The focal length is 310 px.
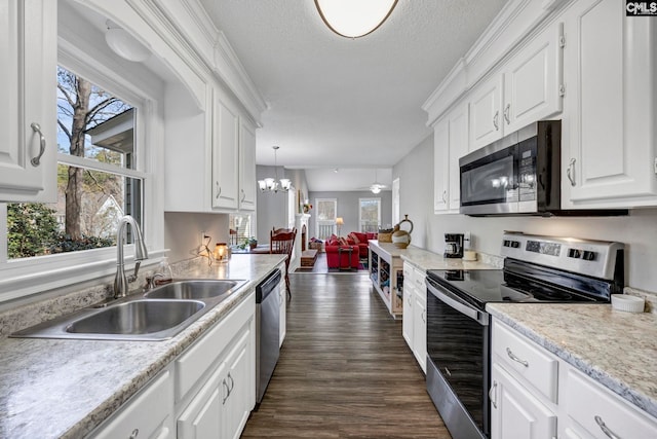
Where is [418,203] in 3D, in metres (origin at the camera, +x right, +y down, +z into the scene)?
(1.44, -0.26, 4.93)

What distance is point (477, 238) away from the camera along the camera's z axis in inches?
114

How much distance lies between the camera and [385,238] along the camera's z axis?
5273 millimetres

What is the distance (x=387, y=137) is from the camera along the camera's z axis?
14.6ft

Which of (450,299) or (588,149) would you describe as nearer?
(588,149)

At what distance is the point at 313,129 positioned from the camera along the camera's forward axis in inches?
160

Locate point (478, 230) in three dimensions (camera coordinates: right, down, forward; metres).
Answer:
(1.41, 0.11, 2.88)

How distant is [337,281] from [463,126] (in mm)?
4155

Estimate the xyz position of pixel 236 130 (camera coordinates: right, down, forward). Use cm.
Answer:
(-77, -75, 257)

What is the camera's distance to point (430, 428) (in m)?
1.88

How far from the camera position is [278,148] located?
206 inches

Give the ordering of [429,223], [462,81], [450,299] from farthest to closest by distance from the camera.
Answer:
[429,223] > [462,81] > [450,299]

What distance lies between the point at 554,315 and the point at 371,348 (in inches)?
80.2

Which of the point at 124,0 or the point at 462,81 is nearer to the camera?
the point at 124,0

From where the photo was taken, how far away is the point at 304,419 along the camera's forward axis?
1966 mm

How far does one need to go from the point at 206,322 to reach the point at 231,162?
5.12 feet

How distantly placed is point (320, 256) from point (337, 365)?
788 centimetres

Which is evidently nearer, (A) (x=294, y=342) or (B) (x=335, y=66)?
(B) (x=335, y=66)

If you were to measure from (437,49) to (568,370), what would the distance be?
204cm

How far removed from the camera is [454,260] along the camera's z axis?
2887mm

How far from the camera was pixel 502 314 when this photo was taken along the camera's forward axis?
4.16ft

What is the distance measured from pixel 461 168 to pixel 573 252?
978 mm

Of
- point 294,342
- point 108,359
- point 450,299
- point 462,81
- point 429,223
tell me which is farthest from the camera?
point 429,223
